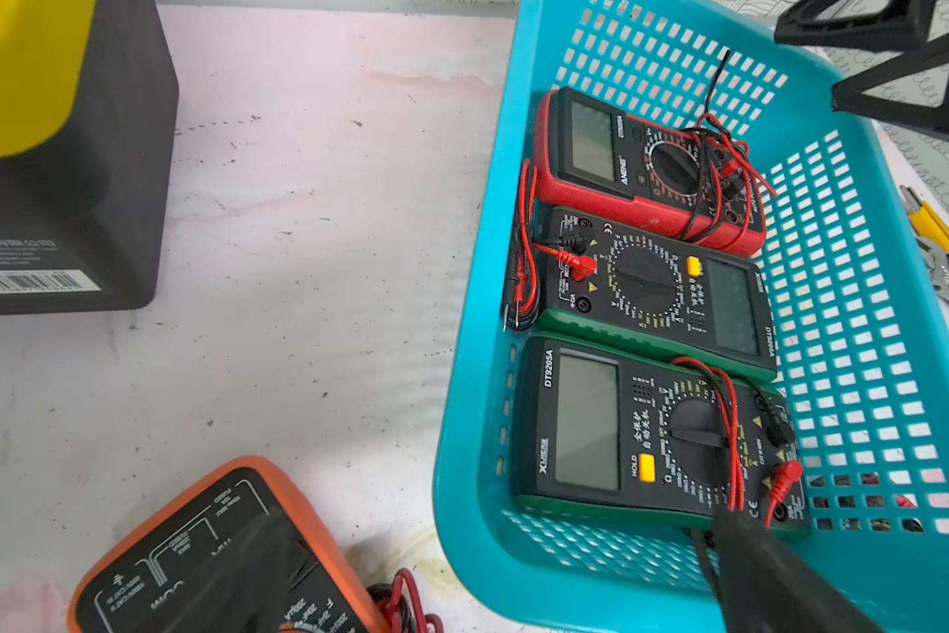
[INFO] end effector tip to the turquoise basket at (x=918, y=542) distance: 24.8 cm.
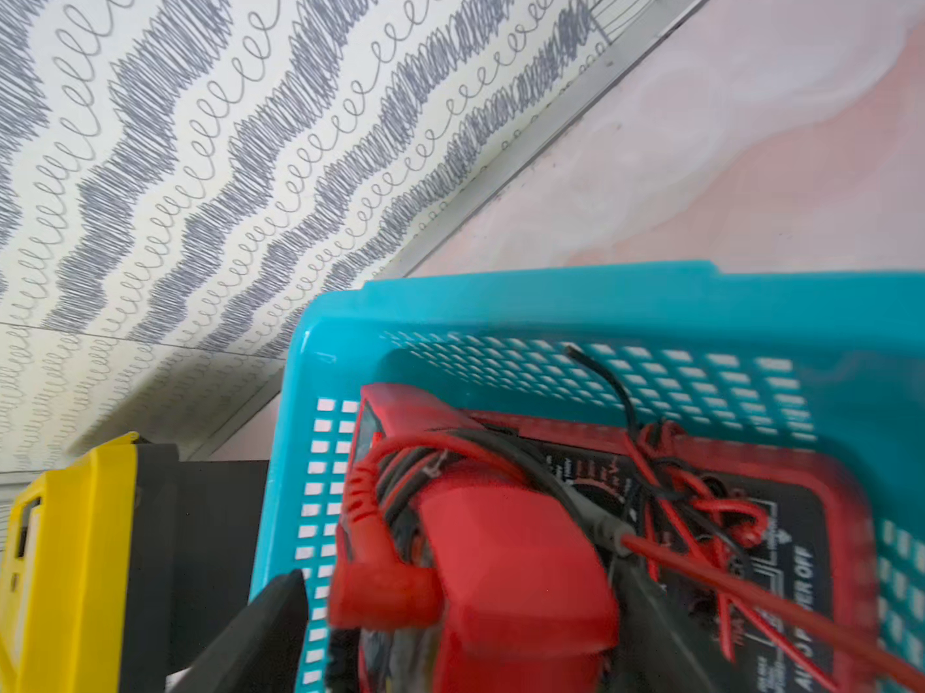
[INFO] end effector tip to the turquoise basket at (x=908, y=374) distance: 9.8 cm.
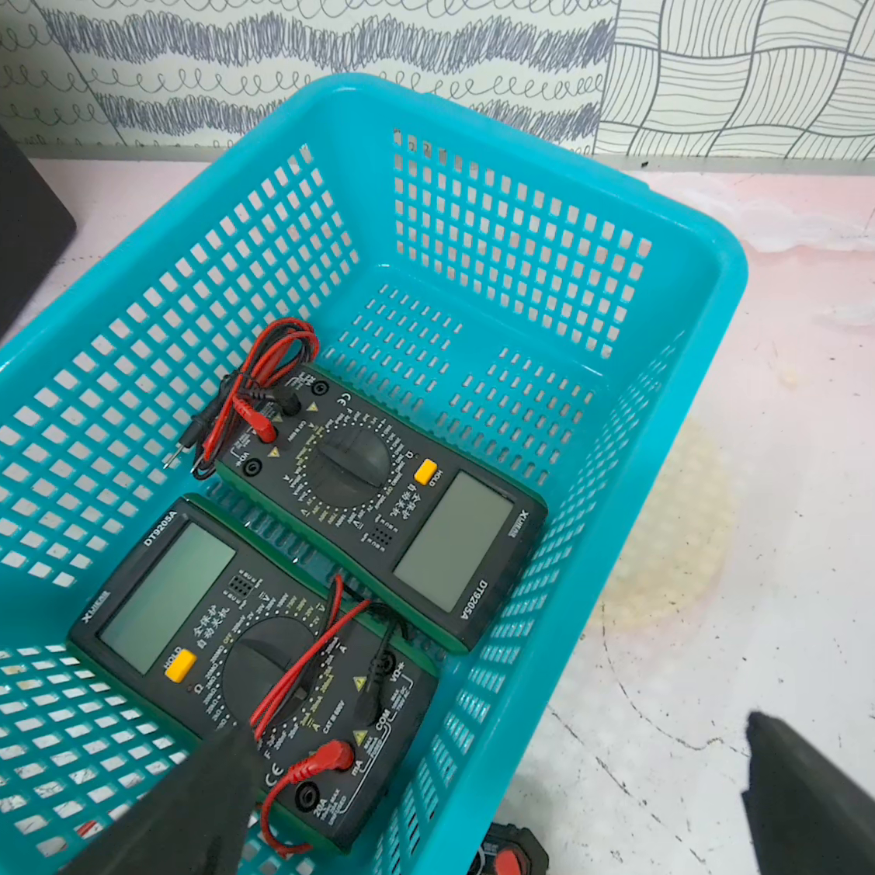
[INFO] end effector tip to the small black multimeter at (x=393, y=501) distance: 18.9 cm.
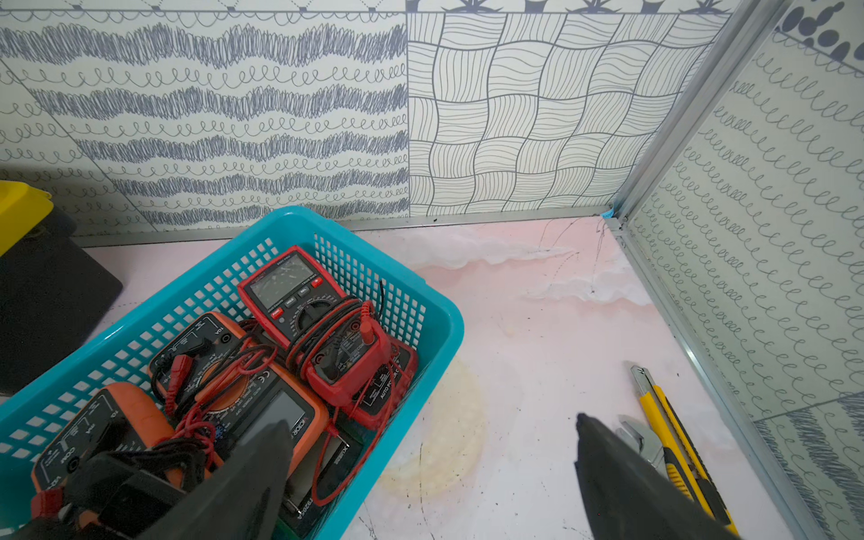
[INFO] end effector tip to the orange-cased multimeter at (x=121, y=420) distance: 28.2 cm.
